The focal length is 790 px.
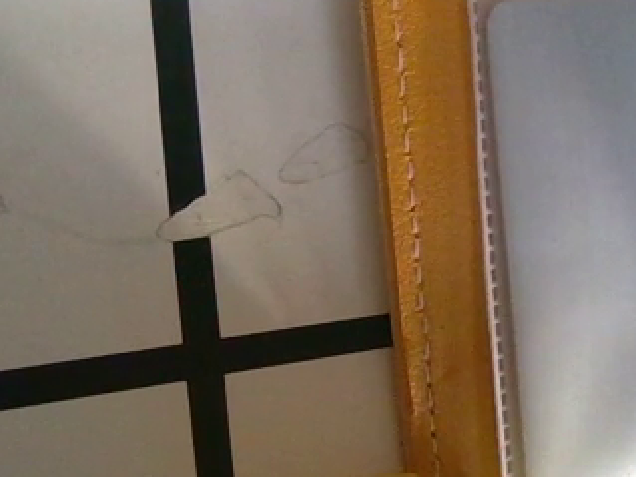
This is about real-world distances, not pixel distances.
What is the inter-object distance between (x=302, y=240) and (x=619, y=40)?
44 mm

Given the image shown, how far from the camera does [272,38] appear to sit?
3.39 inches

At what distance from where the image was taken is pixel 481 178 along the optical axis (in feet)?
0.285

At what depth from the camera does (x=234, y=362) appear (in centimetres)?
8.8

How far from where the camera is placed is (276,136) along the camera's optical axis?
0.285 feet

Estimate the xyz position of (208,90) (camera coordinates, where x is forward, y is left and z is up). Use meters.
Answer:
(0.085, 0.011, 0.016)

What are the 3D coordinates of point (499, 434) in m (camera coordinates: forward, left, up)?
(0.091, -0.021, -0.023)

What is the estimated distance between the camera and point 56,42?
0.081 meters

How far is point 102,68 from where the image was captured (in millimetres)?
82

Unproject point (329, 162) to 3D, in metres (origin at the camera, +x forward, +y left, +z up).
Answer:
(0.089, -0.002, 0.008)

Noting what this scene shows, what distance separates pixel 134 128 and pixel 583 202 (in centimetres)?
5.0

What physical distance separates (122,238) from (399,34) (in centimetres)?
3.6

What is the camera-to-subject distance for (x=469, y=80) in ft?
0.281

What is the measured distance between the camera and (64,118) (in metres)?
0.082

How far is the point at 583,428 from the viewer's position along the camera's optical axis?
0.298ft

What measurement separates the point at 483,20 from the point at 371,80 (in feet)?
0.048
